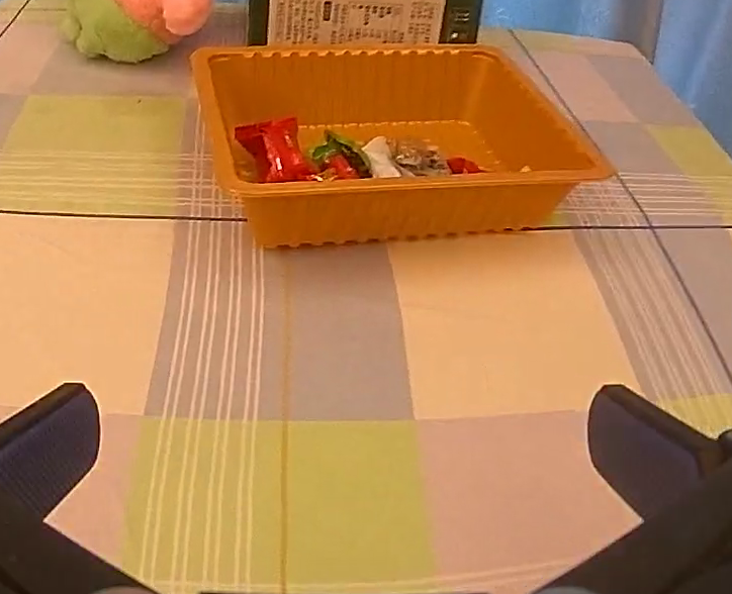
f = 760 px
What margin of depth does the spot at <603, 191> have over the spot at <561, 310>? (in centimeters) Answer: 11.6 centimetres.
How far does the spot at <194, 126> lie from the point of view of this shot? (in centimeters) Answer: 61.7 centimetres.
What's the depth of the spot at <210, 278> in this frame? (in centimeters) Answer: 48.7 centimetres.
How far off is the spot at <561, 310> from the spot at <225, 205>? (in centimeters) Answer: 25.1 centimetres.
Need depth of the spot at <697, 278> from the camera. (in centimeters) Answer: 54.7 centimetres.
